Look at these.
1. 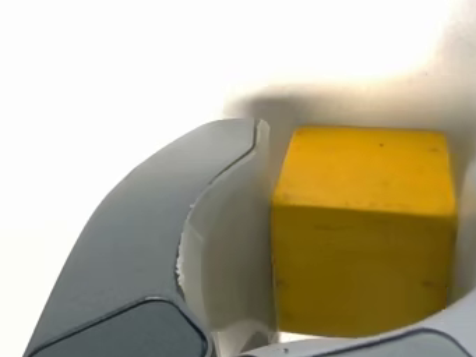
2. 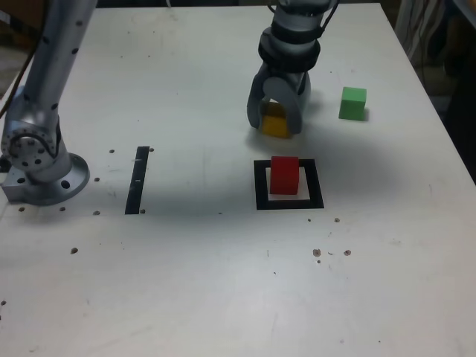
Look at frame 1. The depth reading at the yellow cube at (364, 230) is 11.4 cm.
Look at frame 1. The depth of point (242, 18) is 14.0 cm.
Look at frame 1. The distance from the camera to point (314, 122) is 15.0 cm.
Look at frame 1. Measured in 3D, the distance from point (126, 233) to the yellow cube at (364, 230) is 5.1 cm.
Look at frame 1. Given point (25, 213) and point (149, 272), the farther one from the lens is point (25, 213).
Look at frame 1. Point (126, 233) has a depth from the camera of 8.9 cm.
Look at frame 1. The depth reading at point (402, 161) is 12.7 cm.
